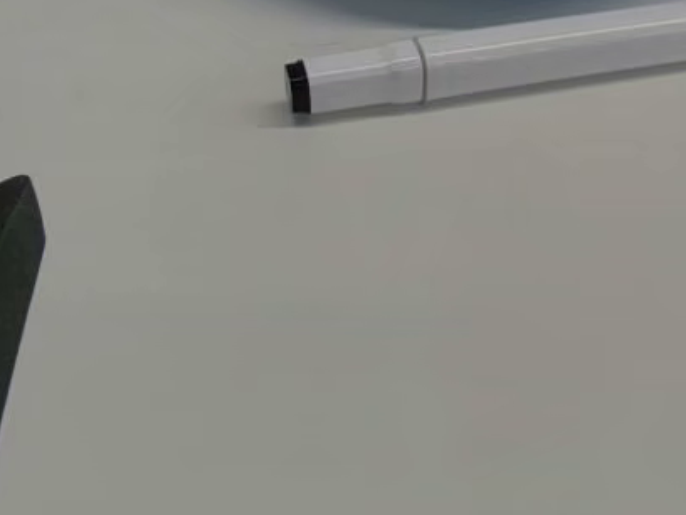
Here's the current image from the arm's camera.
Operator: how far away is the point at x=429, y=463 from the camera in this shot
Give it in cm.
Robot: approximately 21.7 centimeters
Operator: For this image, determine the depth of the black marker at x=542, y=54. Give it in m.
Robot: approximately 0.309 meters
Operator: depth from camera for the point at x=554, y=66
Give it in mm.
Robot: approximately 311 millimeters
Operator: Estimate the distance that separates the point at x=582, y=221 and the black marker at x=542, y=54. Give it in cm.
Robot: approximately 6.3 centimeters
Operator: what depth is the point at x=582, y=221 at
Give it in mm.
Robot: approximately 270 millimeters
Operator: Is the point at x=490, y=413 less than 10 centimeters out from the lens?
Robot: nope
